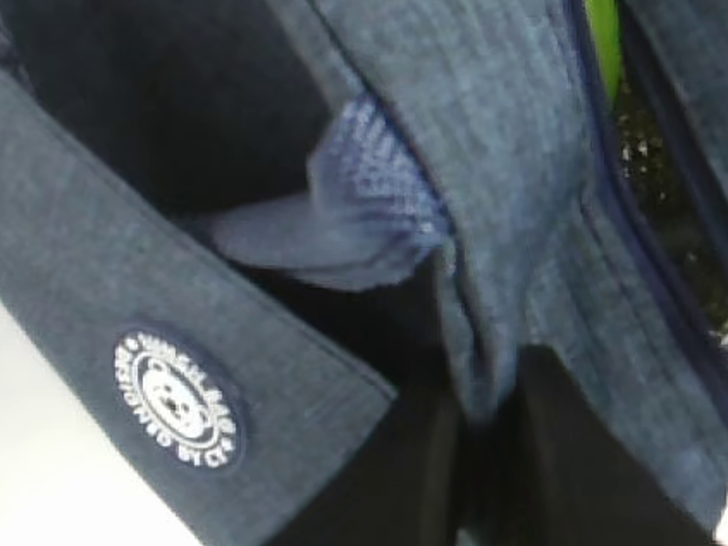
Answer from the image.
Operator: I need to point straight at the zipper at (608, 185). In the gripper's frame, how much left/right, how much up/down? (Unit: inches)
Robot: You'd move 0.7 in right and 1.1 in up.
